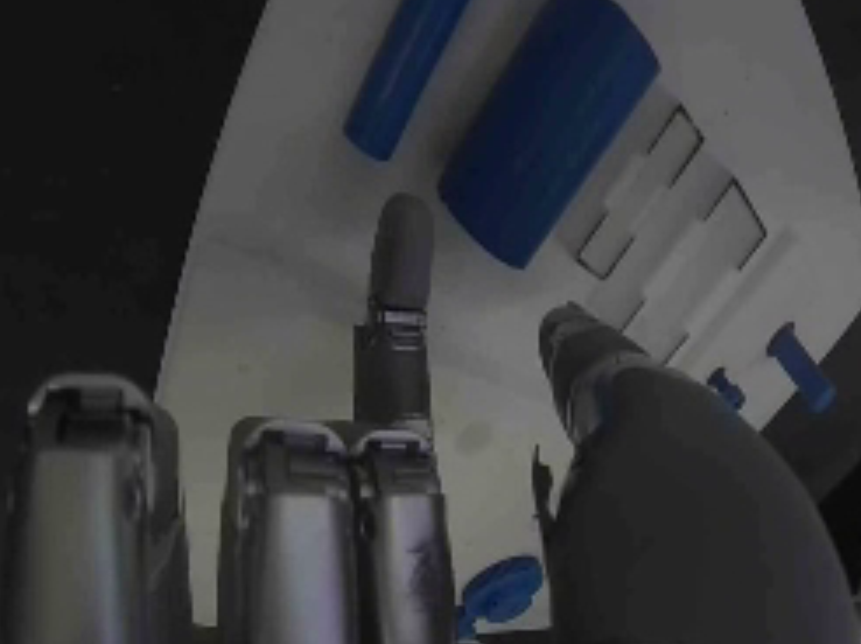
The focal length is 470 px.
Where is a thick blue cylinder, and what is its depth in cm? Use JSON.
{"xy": [579, 71], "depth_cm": 10.6}
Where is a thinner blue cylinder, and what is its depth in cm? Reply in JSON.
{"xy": [782, 344], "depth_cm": 23.1}
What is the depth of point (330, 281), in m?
0.151
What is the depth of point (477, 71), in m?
0.124
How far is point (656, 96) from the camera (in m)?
0.141
